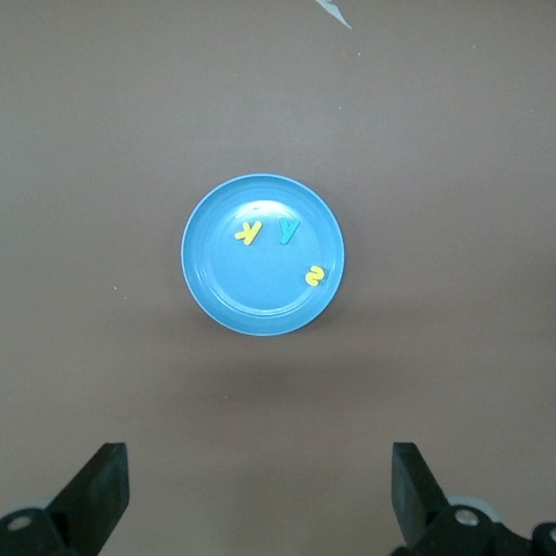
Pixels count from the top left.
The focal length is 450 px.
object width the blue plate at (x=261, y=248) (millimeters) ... 196
